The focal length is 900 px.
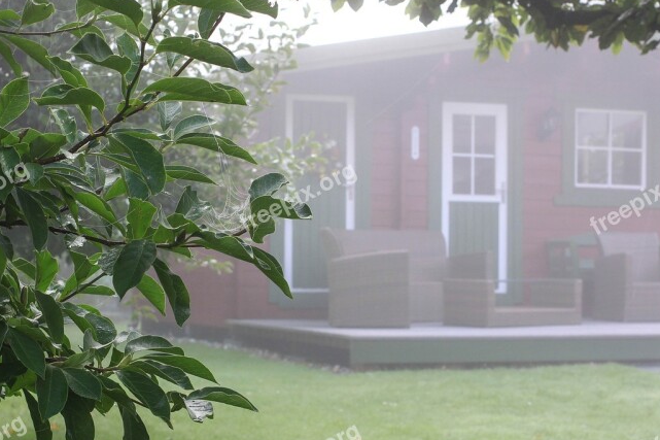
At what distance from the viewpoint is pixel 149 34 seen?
0.94m

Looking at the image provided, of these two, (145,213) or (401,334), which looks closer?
(145,213)

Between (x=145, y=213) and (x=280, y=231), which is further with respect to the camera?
(x=280, y=231)

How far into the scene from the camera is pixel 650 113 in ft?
34.3

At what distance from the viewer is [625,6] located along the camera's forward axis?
3255mm

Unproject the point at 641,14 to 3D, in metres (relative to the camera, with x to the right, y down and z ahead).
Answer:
(1.07, -0.70, 3.12)

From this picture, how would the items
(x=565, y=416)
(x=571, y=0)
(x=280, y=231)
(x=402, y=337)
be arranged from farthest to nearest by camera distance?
(x=280, y=231) → (x=402, y=337) → (x=565, y=416) → (x=571, y=0)

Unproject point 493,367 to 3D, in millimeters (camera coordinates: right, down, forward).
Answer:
(1375, 1237, 7598)

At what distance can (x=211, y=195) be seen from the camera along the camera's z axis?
466 cm

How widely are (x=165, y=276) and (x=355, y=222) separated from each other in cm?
862

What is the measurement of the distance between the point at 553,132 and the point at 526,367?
3423mm

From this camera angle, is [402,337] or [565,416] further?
[402,337]

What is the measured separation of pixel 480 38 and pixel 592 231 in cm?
654

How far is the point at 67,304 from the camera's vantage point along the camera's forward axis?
3.96 ft

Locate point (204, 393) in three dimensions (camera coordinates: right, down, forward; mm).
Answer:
(-155, 213, 1110)

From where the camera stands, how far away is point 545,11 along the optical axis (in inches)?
133

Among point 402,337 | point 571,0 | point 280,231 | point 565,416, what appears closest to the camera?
point 571,0

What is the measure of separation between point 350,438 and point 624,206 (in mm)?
6682

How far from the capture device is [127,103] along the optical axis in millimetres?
993

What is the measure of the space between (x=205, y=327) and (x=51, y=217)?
8.90 m

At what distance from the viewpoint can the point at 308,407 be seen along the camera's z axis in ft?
17.5

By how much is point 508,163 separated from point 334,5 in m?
6.84

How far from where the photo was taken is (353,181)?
31.3 feet
